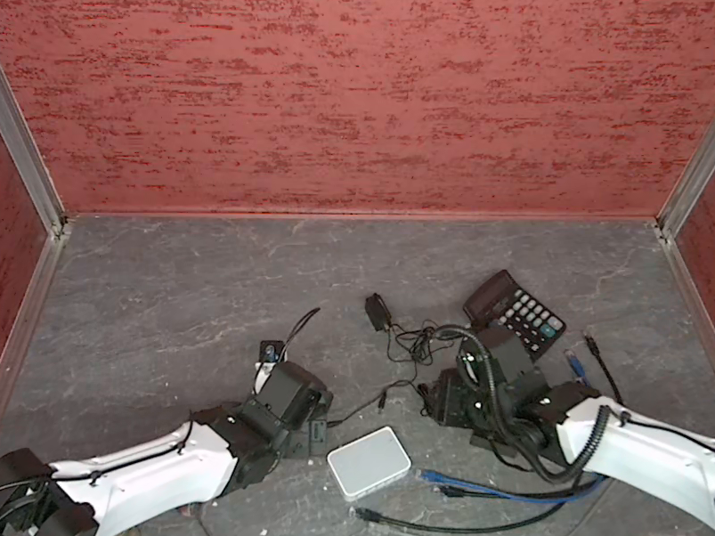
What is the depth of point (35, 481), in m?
0.49
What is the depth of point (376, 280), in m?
1.15
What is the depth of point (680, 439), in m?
0.54
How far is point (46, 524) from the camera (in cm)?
44.3
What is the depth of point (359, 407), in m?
0.98
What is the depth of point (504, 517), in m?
0.88
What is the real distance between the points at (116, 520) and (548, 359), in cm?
74.9
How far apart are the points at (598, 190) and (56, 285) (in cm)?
101.4
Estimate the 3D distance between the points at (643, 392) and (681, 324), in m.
0.17
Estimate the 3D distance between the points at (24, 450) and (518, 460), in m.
0.69
